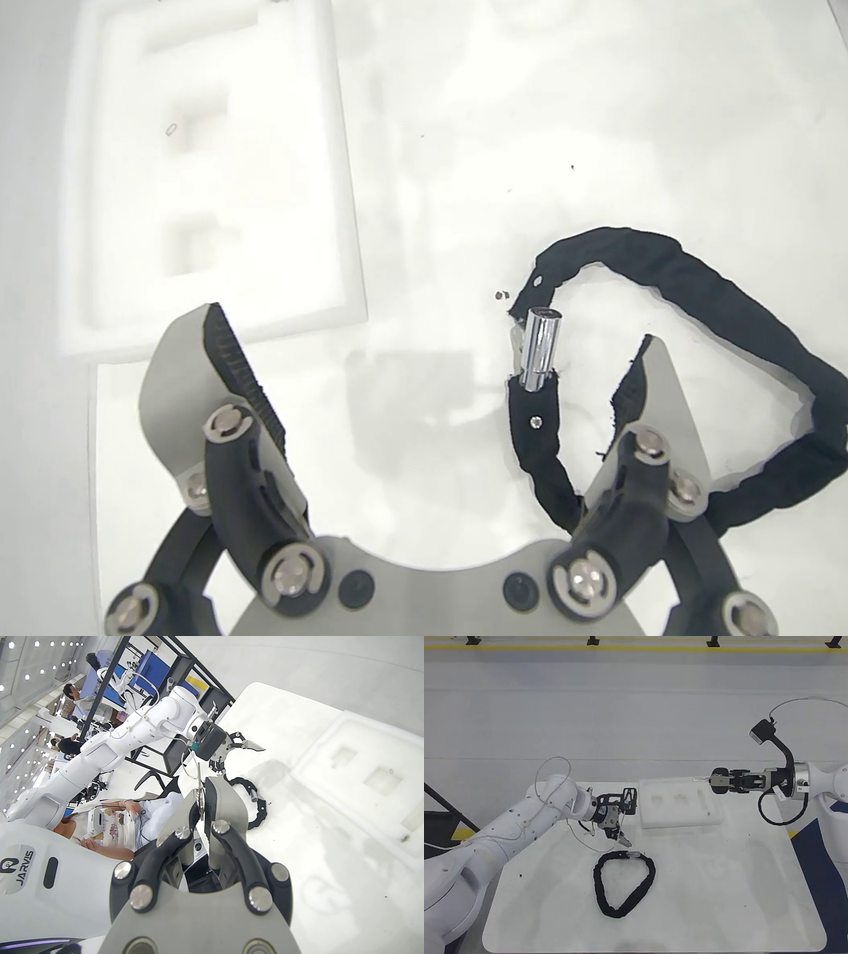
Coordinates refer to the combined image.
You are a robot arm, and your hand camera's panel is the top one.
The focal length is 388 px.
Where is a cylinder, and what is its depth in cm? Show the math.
Location: (540, 350)
Opposite edges: (530, 391), (545, 307)
Apparent span = sqrt((545 - 530)^2 + (391 - 307)^2) = 85 px
Actual span: about 5.0 cm
Distance = focal length * actual span / apparent span = 388 * 5.0 / 85 = 22.8 cm
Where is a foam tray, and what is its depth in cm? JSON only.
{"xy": [206, 151], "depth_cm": 26.4}
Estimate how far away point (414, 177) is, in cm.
28.2
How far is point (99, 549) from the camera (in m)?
0.262
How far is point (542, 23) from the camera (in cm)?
29.2
